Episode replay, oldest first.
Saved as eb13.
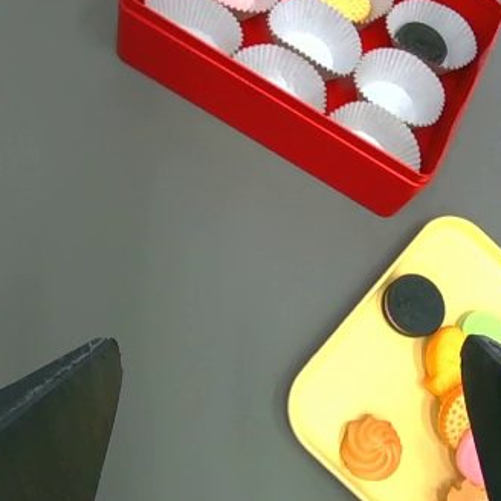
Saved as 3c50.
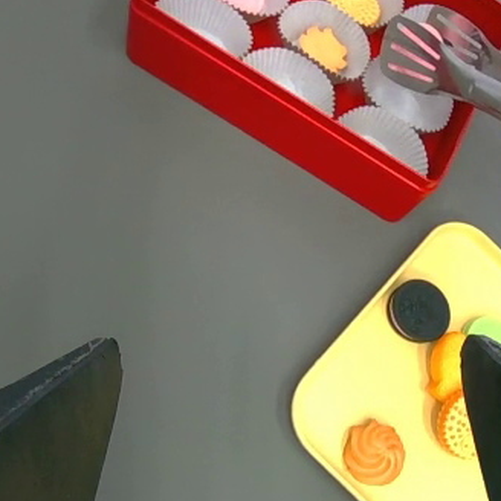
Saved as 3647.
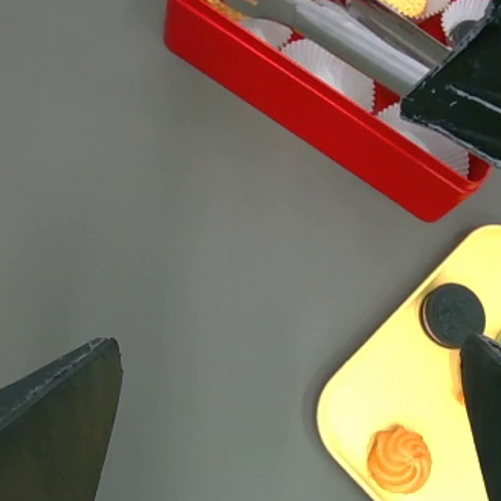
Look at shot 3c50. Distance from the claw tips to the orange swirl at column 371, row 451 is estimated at twenty-six centimetres.
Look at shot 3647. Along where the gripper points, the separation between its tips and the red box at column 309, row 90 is twenty-six centimetres.
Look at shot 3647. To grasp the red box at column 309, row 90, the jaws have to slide right.
